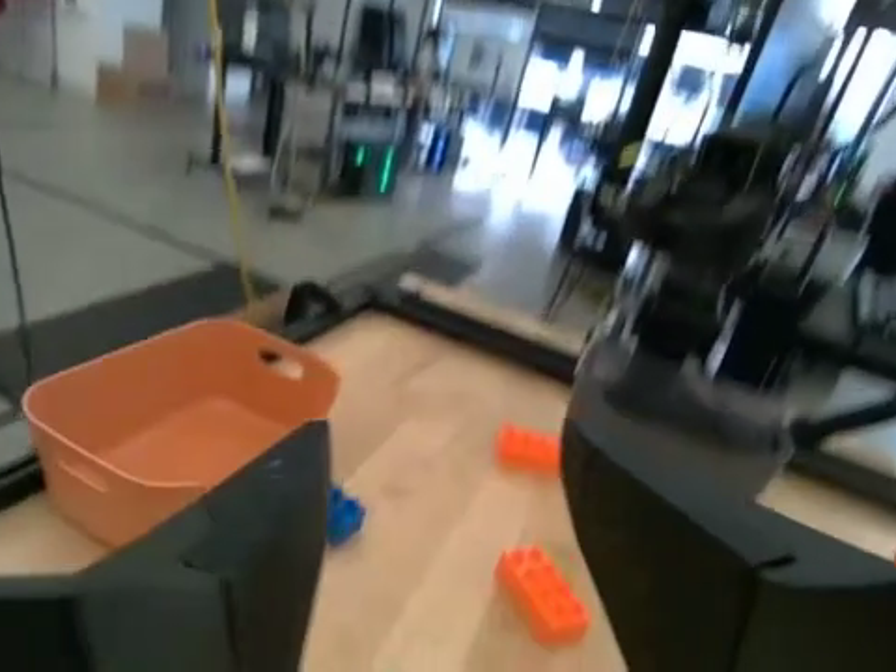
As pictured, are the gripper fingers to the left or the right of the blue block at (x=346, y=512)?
right
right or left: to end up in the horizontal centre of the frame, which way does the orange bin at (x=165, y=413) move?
right
